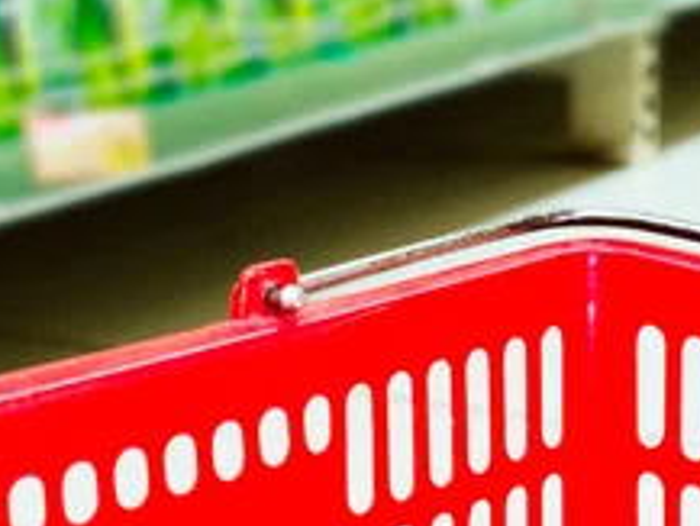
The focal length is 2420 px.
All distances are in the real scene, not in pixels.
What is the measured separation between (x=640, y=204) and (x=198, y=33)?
30.7 inches

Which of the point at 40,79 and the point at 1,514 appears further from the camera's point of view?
the point at 40,79

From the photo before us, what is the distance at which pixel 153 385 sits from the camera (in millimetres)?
1060

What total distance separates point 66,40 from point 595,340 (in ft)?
3.97

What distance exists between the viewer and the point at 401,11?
276 cm

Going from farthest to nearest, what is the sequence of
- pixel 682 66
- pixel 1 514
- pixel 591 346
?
1. pixel 682 66
2. pixel 591 346
3. pixel 1 514

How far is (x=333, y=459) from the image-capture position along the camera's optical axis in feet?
3.75

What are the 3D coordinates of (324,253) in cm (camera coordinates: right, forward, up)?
(-3, 288, 1)

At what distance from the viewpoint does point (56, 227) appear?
3.06 metres

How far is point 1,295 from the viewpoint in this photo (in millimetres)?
2741

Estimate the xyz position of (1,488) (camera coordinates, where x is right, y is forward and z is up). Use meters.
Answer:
(-0.14, 1.01, -0.09)

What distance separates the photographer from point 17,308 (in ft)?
8.80

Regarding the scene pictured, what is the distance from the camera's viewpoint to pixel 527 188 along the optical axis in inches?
124

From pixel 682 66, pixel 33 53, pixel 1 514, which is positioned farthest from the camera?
pixel 682 66

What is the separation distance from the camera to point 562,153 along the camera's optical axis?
3341 millimetres

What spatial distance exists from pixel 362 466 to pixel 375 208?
1.04 metres

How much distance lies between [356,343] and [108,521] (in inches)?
5.9

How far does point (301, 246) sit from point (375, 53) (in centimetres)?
31

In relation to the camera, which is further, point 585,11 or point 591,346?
point 585,11

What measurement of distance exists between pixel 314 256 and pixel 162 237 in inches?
9.1

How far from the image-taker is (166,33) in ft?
7.95

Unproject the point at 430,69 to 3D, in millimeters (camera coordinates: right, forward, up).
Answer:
(93, 2800, 224)

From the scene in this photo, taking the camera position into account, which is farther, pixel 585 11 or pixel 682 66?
pixel 682 66
